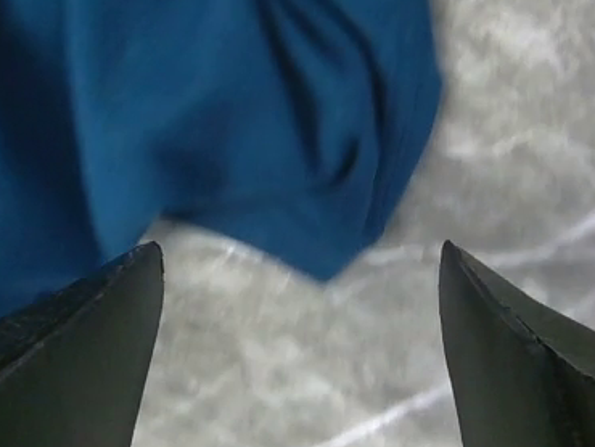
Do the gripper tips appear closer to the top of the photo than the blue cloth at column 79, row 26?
No
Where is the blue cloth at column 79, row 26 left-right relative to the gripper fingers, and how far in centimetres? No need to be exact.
left 5
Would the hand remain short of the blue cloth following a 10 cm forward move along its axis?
No
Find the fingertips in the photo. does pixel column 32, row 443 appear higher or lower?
Lower
